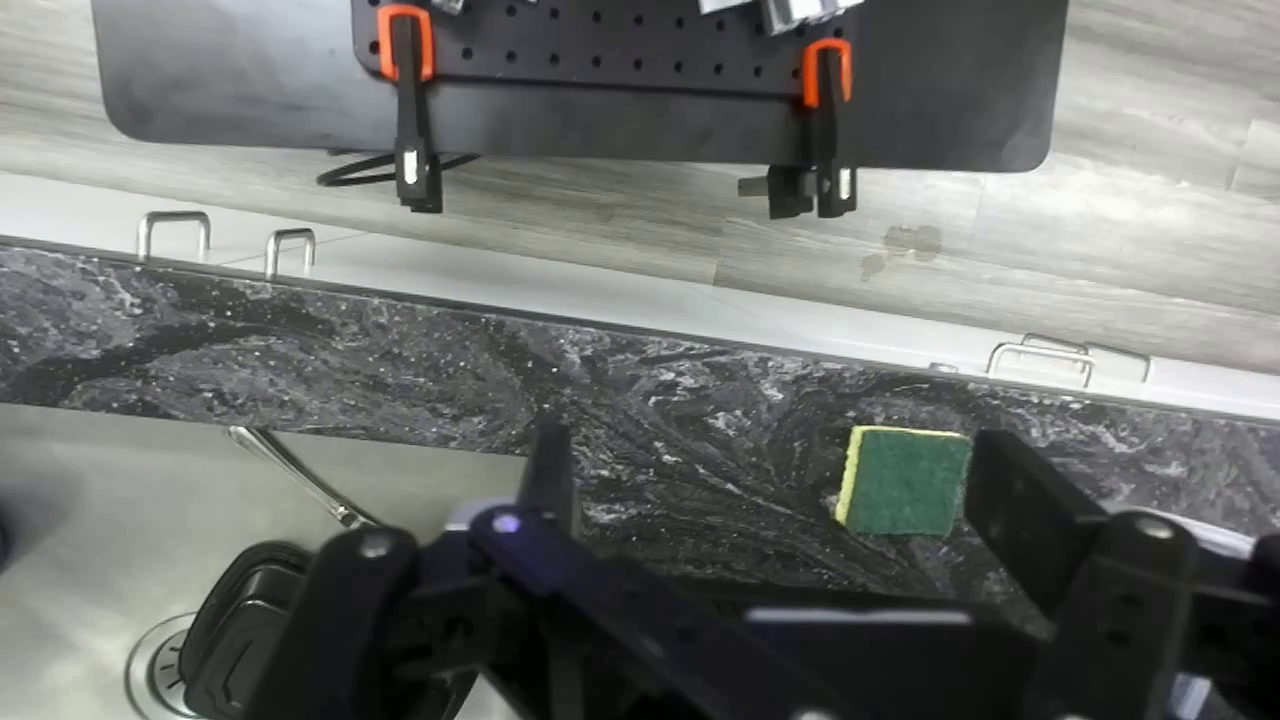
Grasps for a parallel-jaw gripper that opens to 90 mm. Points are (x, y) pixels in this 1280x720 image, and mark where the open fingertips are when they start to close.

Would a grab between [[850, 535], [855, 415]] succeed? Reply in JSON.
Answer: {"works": true}

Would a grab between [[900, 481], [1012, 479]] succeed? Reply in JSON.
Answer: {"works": false, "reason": "finger_hits_object"}

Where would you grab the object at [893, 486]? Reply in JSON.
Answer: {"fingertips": [[864, 537], [900, 416]]}

